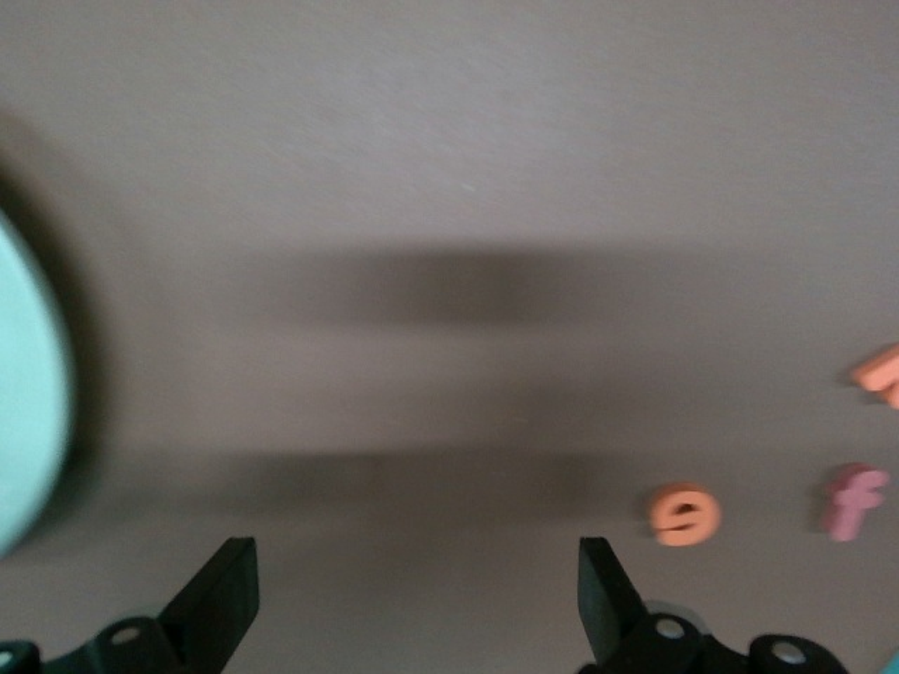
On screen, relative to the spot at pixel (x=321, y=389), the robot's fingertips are lower.
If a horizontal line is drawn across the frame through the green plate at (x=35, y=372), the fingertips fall below it.
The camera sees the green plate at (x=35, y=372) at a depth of 199 millimeters.
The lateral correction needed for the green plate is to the left.
